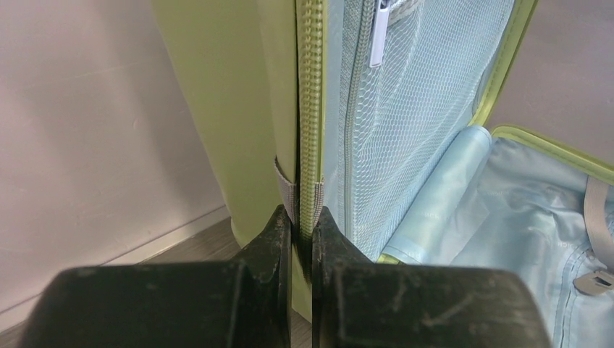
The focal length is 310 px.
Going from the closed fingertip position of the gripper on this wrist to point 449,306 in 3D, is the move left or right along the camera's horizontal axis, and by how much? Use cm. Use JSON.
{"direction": "right", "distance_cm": 1.7}

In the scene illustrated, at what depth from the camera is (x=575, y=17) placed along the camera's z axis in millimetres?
330

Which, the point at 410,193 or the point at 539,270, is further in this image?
the point at 539,270

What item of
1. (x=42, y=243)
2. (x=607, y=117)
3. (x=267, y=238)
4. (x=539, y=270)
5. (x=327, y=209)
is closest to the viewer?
(x=267, y=238)

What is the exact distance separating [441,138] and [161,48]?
0.973 feet

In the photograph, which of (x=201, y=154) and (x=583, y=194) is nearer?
(x=201, y=154)

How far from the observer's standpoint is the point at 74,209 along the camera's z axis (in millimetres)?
321

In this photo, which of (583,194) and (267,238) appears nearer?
(267,238)

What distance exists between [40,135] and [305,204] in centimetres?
27.3

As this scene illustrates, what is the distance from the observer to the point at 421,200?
34.6 cm

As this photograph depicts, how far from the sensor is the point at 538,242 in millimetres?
446

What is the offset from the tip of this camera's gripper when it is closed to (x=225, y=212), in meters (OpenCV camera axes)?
(-0.115, 0.035, 0.304)

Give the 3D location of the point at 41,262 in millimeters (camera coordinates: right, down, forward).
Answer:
(-287, 94, 335)

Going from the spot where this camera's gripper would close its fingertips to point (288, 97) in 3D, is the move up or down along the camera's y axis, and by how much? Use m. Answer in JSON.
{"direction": "up", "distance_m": 0.041}

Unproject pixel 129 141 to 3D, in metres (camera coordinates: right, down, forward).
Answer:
(-0.178, -0.034, 0.312)

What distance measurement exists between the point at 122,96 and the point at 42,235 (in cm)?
17.2

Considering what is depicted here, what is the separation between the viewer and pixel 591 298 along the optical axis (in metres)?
0.40

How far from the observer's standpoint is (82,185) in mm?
310

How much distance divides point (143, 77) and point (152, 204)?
0.539ft

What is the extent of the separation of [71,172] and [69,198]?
0.108 ft

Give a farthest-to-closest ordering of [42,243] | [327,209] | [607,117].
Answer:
[607,117] → [42,243] → [327,209]

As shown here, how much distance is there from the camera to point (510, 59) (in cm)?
35.9

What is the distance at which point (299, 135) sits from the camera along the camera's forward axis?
99 millimetres

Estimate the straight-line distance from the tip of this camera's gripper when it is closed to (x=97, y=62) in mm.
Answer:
226

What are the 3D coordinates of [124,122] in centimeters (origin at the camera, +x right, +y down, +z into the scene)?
(-17.5, -5.2, 29.8)

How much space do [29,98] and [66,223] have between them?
0.476ft

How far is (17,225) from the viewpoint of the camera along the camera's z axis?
0.30 metres
